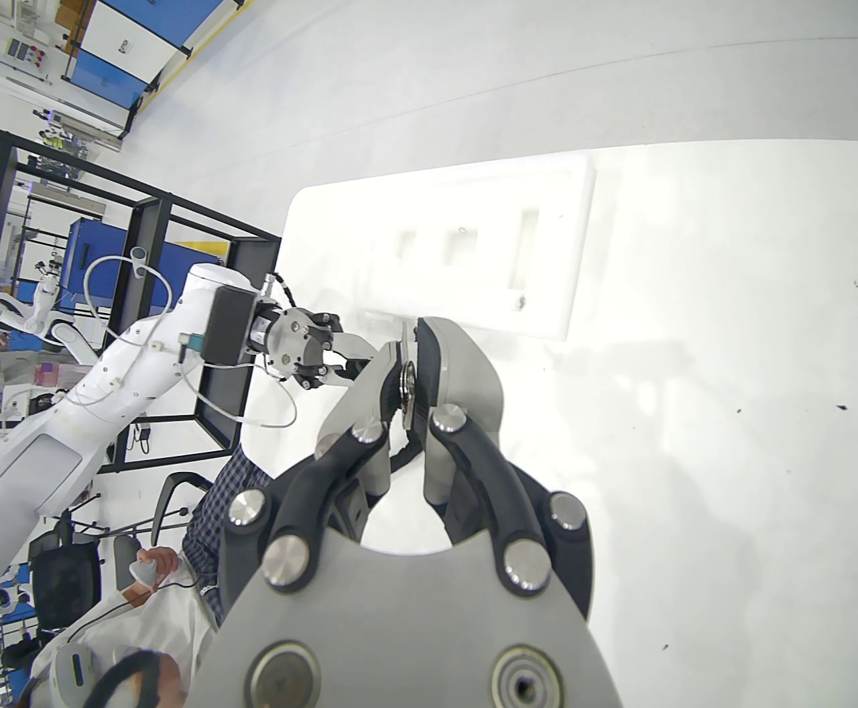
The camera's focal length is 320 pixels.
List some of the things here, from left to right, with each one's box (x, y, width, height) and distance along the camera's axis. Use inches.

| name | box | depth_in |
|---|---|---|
| black metal frame | [0, 131, 281, 343] | 43.6 |
| white foam tray | [290, 152, 305, 188] | 15.2 |

